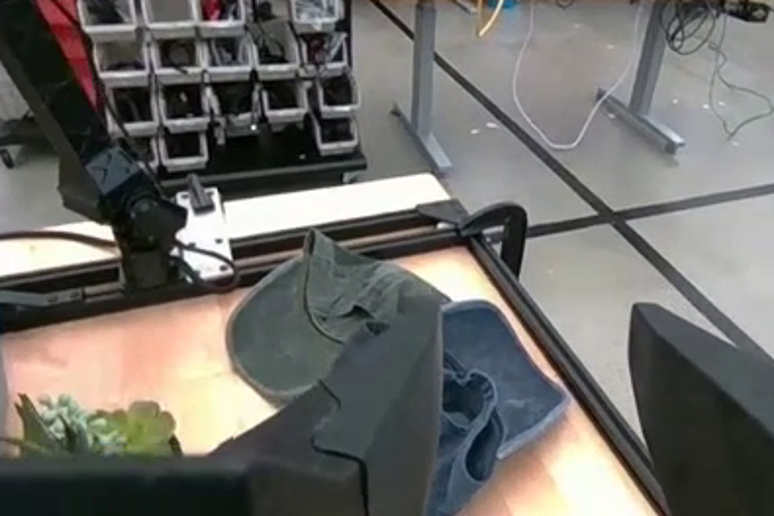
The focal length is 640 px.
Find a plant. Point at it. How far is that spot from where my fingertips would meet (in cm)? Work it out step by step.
Where the fingertips would meet: at (532, 330), depth ≈ 10.9 cm
Plant: at (65, 430), depth ≈ 42.0 cm
Forward = object depth - fingertip depth = 42.0 - 10.9 = 31.1 cm
Right of the fingertips ≈ -28.2 cm
Down from the fingertips ≈ 12.1 cm
Total distance = √(forward² + right² + down²) = √(31.1² + (-28.2)² + 12.1²) = 43.7 cm
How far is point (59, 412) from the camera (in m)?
0.423
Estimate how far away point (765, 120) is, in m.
3.626
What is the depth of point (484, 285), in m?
0.753
